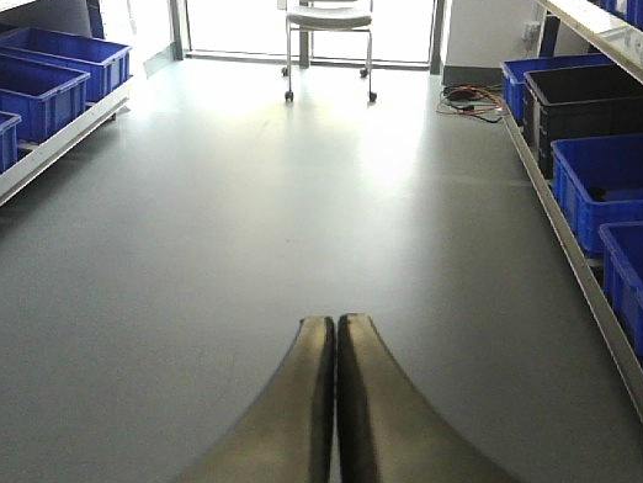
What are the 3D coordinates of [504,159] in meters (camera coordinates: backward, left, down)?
(-2.587, -0.784, -0.352)

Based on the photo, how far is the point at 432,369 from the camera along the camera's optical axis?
150.2cm

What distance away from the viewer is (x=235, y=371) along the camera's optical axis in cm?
149.1

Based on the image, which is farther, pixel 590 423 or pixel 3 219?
pixel 3 219

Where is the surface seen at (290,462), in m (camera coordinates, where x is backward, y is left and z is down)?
(-0.071, 0.004, 0.025)

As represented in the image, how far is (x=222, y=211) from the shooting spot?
2.21 metres

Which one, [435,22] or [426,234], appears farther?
[435,22]

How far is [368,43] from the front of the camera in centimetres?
343.7

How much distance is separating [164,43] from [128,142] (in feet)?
4.60

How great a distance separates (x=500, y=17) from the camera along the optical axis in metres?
3.36

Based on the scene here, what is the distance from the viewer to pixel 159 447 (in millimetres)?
1300

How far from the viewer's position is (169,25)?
155.48 inches

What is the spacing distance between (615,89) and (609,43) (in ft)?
2.25

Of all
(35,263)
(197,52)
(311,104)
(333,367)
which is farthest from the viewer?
(197,52)

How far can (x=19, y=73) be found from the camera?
2.34 metres

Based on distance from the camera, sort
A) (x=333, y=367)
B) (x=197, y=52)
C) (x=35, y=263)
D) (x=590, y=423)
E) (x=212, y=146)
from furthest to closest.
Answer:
(x=197, y=52)
(x=212, y=146)
(x=35, y=263)
(x=590, y=423)
(x=333, y=367)

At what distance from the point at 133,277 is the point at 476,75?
98.88 inches

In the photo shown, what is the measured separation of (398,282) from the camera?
180.7 centimetres

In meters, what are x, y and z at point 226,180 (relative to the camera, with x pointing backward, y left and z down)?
(-2.436, 0.383, -0.245)

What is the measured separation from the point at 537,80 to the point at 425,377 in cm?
117.8

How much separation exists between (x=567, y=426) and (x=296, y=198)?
50.16 inches

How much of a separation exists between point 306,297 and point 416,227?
0.55 m

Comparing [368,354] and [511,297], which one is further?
[511,297]
